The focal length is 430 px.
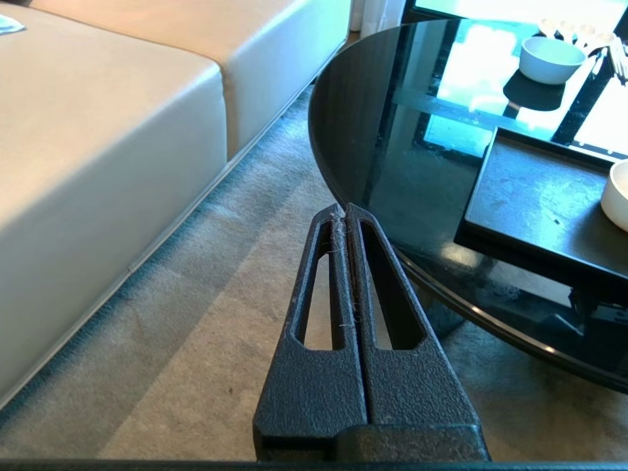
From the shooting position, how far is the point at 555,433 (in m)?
0.801

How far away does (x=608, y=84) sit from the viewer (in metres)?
0.868

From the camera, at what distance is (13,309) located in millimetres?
587

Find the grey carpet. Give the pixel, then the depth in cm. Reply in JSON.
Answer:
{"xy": [202, 367], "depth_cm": 85.3}

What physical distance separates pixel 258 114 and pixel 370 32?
1185 mm

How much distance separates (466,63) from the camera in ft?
2.874

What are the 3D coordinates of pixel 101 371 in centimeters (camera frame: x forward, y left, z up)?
(83.0, 41.8, -26.7)

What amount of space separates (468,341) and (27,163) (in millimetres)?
863

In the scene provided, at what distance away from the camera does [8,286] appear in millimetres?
565

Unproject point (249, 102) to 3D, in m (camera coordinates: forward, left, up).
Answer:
(1.057, 0.160, 0.324)

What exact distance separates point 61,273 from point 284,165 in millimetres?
777

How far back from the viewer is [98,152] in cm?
63.9

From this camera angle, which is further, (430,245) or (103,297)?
(103,297)

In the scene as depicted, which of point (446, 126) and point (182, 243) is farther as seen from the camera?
point (182, 243)

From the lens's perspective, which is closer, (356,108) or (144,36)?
(356,108)

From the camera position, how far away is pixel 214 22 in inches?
39.53

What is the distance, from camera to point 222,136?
3.341ft

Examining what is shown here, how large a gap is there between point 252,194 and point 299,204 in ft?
0.451
